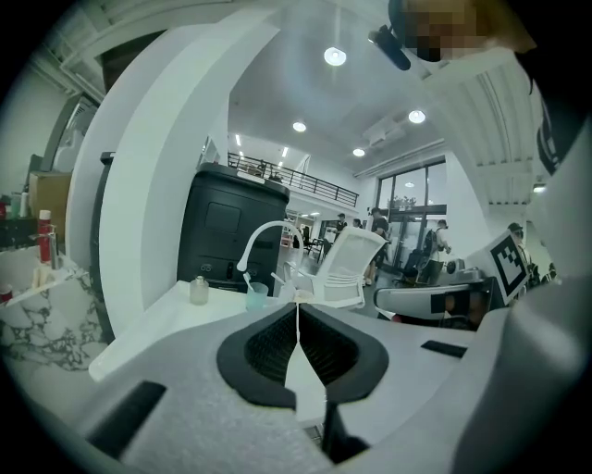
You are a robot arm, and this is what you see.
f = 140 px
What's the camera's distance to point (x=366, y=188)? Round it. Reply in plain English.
Close to 658 centimeters.
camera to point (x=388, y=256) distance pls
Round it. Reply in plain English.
It's about 483 centimeters away.
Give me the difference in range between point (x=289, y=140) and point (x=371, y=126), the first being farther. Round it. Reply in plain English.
Around 139 centimeters deeper.
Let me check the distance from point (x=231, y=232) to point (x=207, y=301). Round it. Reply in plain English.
32 centimeters or so.
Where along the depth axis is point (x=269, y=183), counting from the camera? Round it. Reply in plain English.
Close to 64 centimeters.
